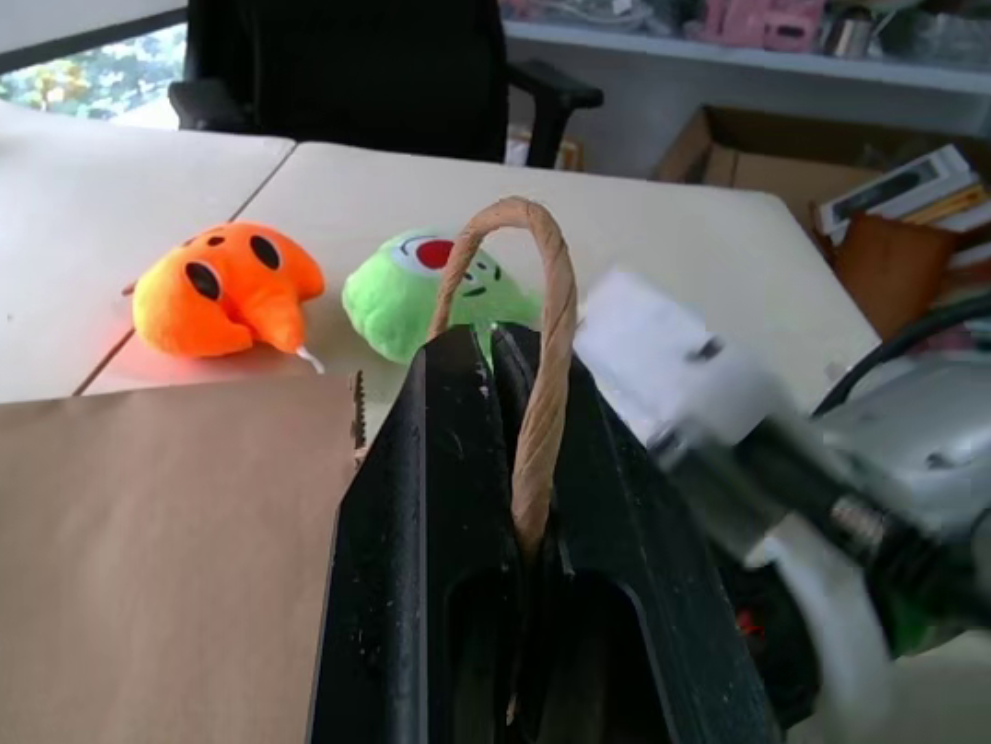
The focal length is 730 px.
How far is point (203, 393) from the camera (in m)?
0.312
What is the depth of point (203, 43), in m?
1.255
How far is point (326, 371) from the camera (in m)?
0.342
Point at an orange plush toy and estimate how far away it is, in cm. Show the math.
Pixel: (229, 291)
Edges: (137, 283), (314, 298)
Size in pixels = √((314 - 137)² + (298 - 283)²) = 178 px
Real size ≈ 8.4 cm
Distance from the camera = focal length × real size / size in pixels = 730 × 8.4 / 178 = 34.4 cm
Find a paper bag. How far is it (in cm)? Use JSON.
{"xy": [76, 569], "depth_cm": 23.7}
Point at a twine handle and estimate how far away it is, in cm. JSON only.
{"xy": [544, 422], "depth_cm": 6.5}
